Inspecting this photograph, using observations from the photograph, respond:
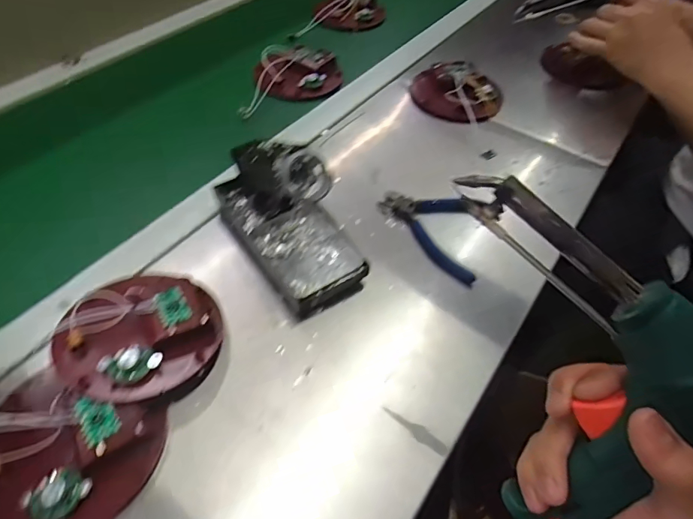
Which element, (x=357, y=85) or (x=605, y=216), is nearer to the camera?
(x=357, y=85)

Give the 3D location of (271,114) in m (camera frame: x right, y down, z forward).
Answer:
(-0.098, -0.187, 0.560)

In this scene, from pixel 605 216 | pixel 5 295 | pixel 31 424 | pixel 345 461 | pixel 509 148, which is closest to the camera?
pixel 31 424

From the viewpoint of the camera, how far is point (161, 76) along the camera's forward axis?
1.767 ft

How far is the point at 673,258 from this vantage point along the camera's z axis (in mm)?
636

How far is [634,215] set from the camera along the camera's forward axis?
2.253 feet

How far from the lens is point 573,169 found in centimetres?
53.0

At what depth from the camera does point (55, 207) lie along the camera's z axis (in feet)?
1.54

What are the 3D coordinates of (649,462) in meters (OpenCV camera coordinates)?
(0.137, 0.092, 0.204)

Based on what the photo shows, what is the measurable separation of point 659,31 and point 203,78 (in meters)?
0.63

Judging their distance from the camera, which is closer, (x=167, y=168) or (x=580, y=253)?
(x=580, y=253)

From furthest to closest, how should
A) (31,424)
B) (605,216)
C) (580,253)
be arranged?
(605,216) > (31,424) > (580,253)

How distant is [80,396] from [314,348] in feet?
0.56

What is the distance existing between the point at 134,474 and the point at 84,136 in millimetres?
389

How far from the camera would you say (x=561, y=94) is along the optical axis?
648 millimetres

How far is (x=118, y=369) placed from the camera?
0.30m

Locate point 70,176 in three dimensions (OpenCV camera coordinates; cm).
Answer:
(-31.3, -9.4, 48.5)

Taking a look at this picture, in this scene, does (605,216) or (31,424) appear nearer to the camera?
(31,424)

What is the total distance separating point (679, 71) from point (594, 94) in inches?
3.97

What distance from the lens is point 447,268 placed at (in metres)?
0.42

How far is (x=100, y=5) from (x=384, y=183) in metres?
0.93

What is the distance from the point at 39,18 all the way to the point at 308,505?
1089 millimetres

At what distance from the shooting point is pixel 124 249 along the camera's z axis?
411 mm
